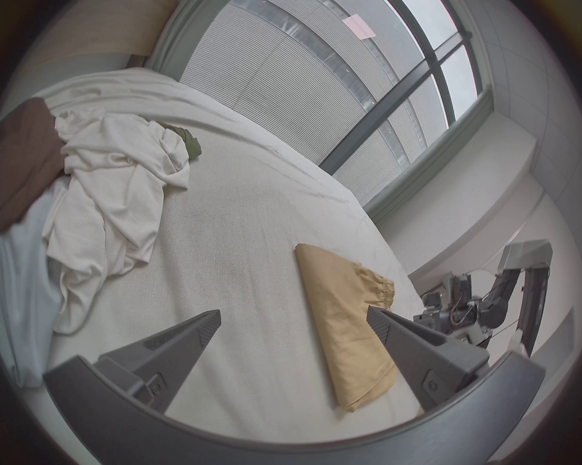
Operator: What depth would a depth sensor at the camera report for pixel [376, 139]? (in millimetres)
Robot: 1168 millimeters.
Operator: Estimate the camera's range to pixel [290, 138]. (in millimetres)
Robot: 1127 millimeters.
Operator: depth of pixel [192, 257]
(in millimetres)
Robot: 158 millimeters.
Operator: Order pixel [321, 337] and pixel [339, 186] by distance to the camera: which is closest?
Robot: Pixel [321, 337].
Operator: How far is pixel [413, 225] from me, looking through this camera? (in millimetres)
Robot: 1557 millimeters.
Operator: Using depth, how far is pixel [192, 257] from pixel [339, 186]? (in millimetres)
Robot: 1192 millimeters.
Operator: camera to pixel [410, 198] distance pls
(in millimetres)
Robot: 1615 millimeters.
